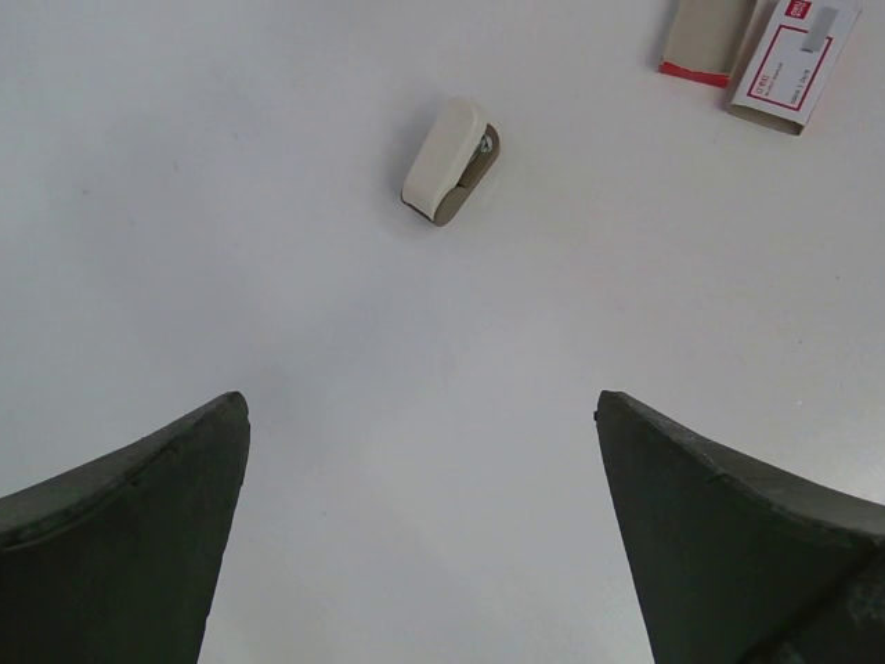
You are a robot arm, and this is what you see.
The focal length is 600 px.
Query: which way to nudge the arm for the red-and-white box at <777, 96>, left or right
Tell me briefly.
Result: Should be right.
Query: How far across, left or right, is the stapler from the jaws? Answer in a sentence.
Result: My estimate is 1.9 cm right.
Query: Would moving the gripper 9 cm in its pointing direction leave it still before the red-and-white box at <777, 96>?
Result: Yes
